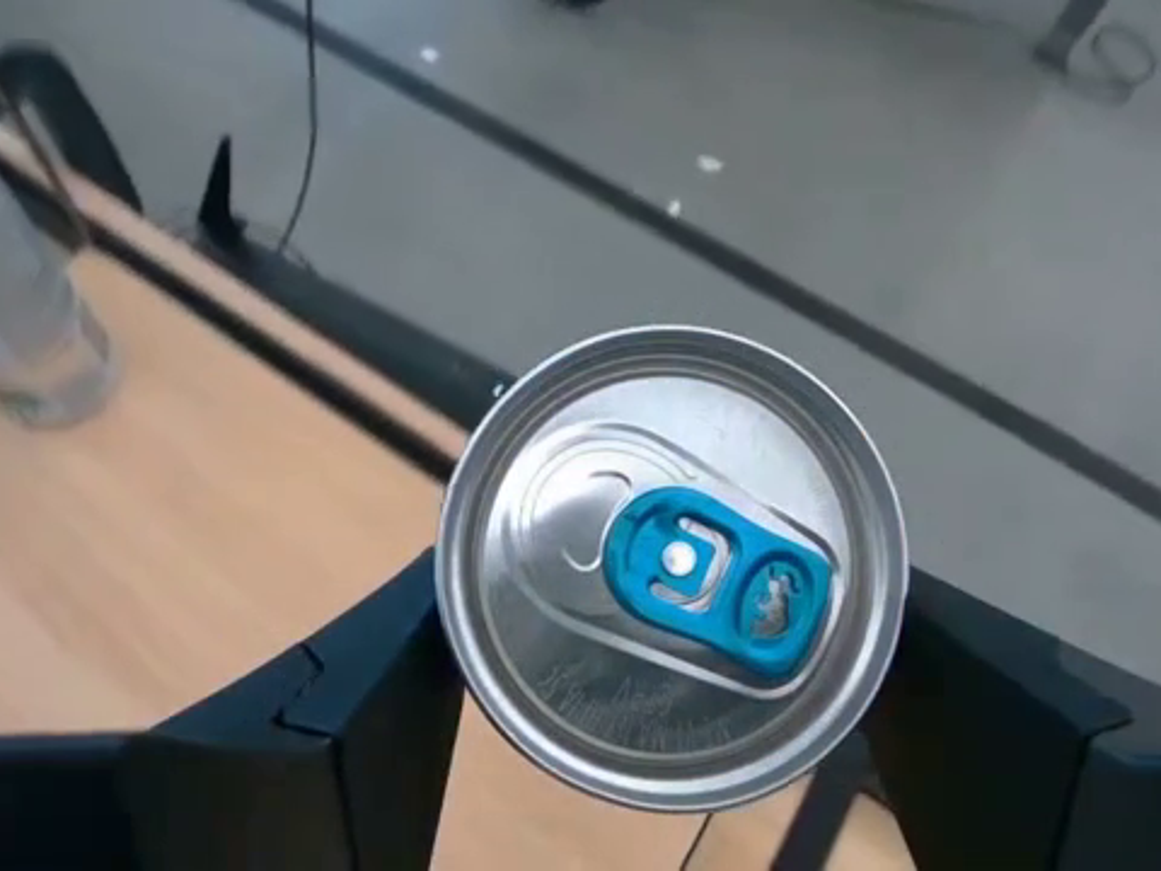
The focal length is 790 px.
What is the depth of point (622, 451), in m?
0.090
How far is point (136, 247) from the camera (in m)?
0.432
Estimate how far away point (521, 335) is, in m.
1.483
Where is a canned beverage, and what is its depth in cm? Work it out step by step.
Pixel: (673, 569)
Edges: (460, 461), (884, 673)
Span in the image = sqrt((884 - 460)^2 + (673 - 461)^2) = 474 px
Real span ≈ 5.2 cm
Distance from the camera = focal length * real span / span in the image = 790 * 5.2 / 474 = 8.7 cm
